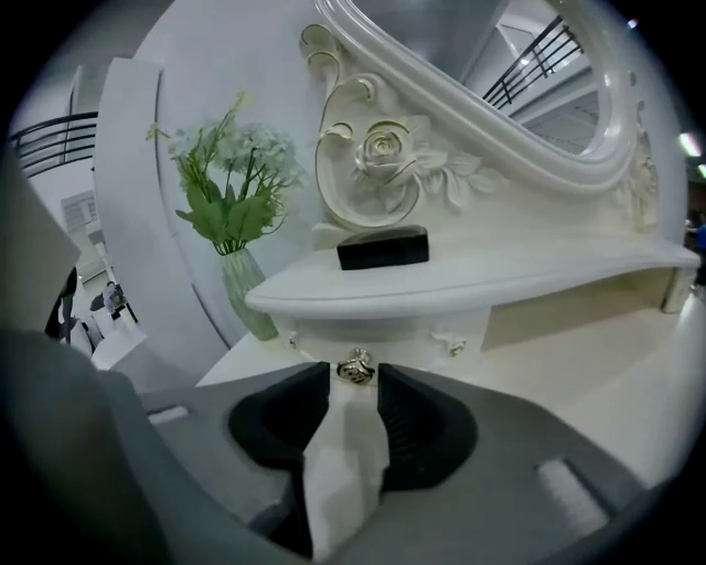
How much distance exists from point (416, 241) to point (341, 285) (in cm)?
6.1

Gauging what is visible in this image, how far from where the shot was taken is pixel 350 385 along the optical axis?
0.433 ft

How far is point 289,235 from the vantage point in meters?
0.276

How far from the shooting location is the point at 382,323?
3.93 inches

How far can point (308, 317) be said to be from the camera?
0.105 metres

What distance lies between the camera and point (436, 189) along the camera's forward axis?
165mm

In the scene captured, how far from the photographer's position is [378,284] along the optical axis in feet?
0.336

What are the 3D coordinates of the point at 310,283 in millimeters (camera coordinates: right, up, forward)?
(-35, 0, 128)

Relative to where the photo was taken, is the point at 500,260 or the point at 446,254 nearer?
the point at 500,260

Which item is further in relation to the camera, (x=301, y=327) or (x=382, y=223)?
(x=382, y=223)

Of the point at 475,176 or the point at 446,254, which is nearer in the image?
the point at 446,254

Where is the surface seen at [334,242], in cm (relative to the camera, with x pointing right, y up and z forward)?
(-2.7, 5.7, 22.6)

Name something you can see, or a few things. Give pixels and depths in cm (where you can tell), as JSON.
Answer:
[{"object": "small black box", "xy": [382, 248], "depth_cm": 11.7}, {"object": "small drawer", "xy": [408, 330], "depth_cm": 9.9}, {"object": "pale green vase", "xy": [245, 290]}, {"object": "oval mirror", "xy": [519, 99]}, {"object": "raised shelf", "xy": [498, 276], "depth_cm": 7.7}]

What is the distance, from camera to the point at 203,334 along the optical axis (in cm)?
52.9

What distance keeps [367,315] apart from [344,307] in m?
0.014

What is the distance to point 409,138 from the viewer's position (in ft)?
0.463

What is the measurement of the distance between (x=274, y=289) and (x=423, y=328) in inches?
4.66

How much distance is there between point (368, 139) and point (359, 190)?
60mm
